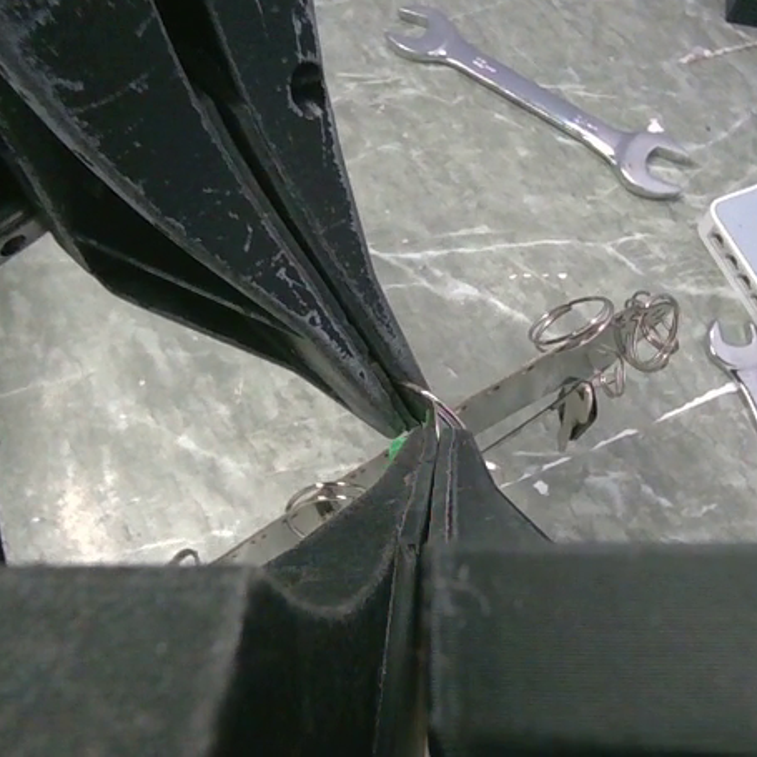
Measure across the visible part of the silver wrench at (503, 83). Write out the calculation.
Actual size ≈ 18.0 cm
Edge pixels: (414, 34), (647, 162)
Size in the image = √((647 − 414)² + (162 − 34)²) = 266 px
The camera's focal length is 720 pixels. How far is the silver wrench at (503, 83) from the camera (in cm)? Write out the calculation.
Depth = focal length × actual size ÷ size in the image = 720 × 18.0 ÷ 266 = 48.7 cm
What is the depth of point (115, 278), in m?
0.157
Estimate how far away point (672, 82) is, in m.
0.500
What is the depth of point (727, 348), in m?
0.416
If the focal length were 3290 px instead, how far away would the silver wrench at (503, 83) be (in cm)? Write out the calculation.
Depth = focal length × actual size ÷ size in the image = 3290 × 18.0 ÷ 266 = 222.6 cm
